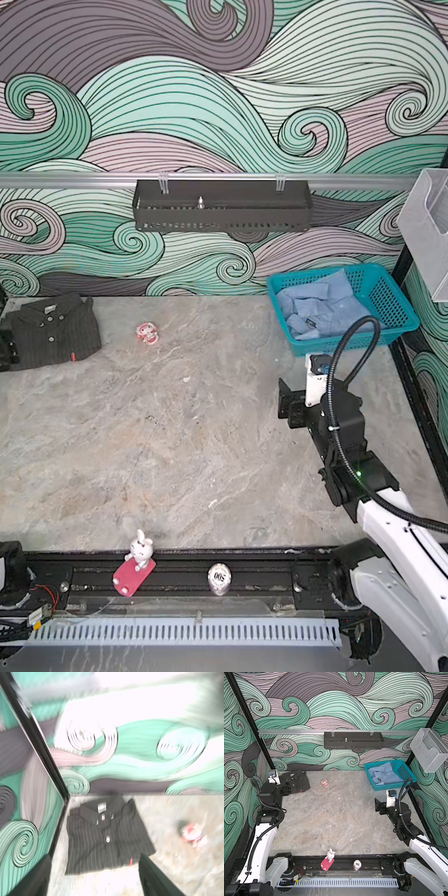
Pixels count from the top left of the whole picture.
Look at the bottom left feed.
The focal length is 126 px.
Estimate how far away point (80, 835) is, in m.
0.435
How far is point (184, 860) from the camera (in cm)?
35.9
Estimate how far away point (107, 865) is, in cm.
36.1
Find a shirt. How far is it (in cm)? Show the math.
Position in the image: (104, 838)
Edge pixels: (68, 840), (144, 825)
Size in pixels = √((144 - 68)² + (840 - 825)²) = 77 px
Actual size ≈ 25.5 cm
Distance = focal length · actual size / size in pixels = 126 · 25.5 / 77 = 41.7 cm
